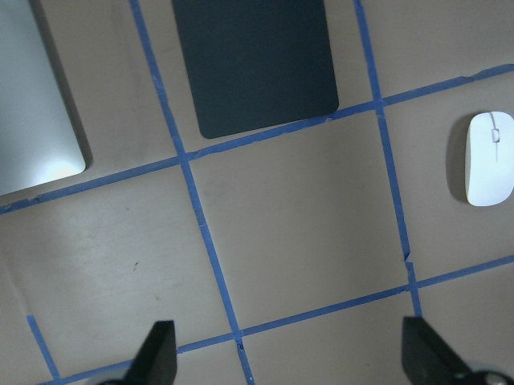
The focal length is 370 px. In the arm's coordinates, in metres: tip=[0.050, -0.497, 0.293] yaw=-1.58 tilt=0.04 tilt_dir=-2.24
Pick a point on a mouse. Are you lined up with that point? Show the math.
Mouse: pixel (490, 143)
Where the gripper would land: (261, 207)
Error right in the picture ≈ 0.263 m
Error up in the picture ≈ 0.070 m
Picture right, in the arm's axes = (cos(yaw), sin(yaw)) = (cos(-1.58), sin(-1.58)) = (-0.009, -1.000)
Picture up, in the arm's axes = (-sin(yaw), cos(yaw)) = (1.000, -0.009)
Move = error right · picture right + error up · picture up = 0.263 · (-0.009, -1.000) + 0.070 · (1.000, -0.009) = (0.068, -0.264) m
Target = tip + move = (0.050, -0.497) + (0.068, -0.264) = (0.118, -0.761) m
Length of the move = √(0.068² + (-0.264)²) = 0.273 m
Lined up (within 0.02 m)? 0.273 ≥ 0.02, so no
